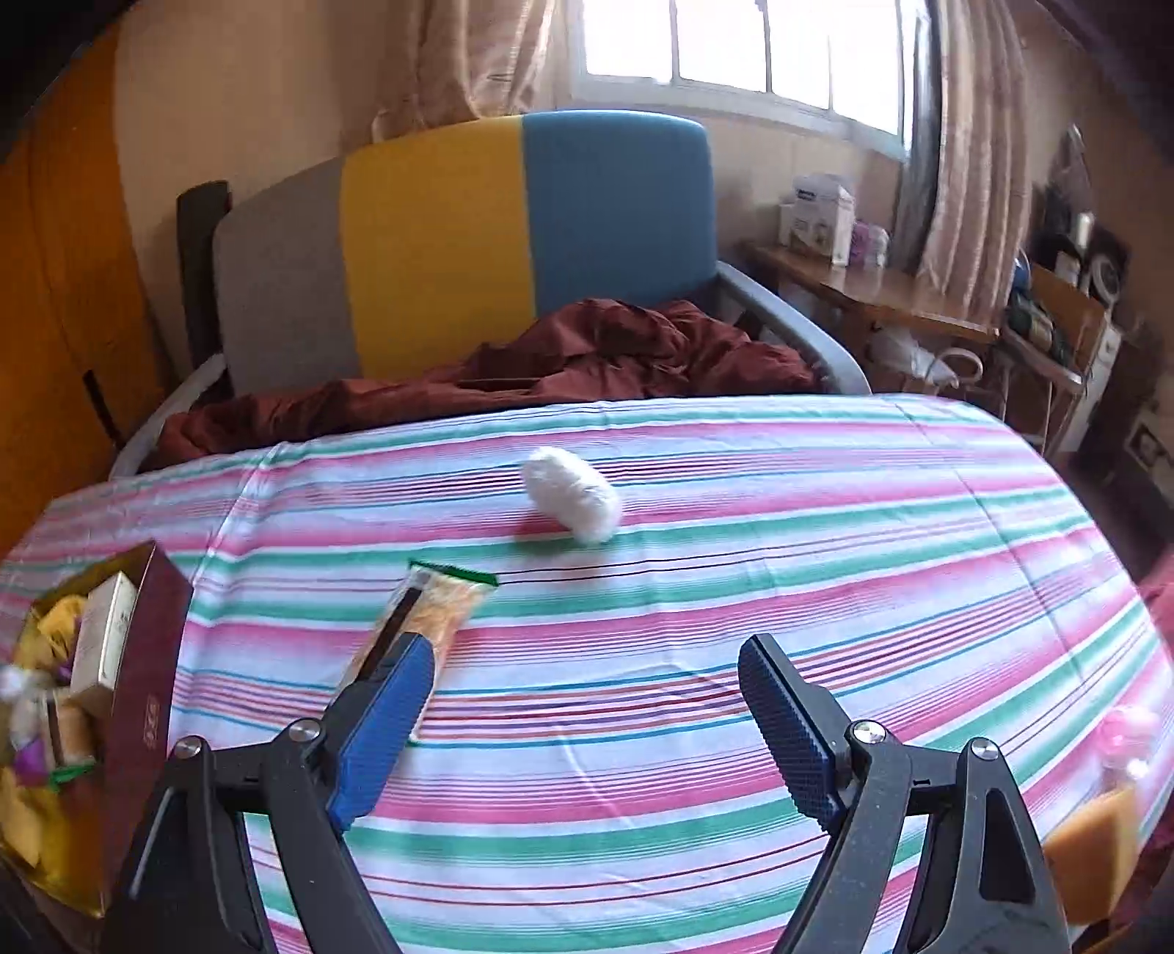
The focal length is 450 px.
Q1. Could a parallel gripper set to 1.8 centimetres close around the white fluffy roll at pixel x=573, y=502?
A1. No.

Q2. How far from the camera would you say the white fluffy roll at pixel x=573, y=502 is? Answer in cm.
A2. About 30 centimetres.

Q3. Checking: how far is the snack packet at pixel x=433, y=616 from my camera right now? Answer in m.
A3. About 0.24 metres.

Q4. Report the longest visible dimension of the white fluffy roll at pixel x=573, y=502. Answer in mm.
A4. About 78 millimetres.

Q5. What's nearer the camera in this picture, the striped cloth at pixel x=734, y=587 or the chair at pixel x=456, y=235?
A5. The striped cloth.

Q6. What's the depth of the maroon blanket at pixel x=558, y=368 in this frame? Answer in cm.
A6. About 53 centimetres.

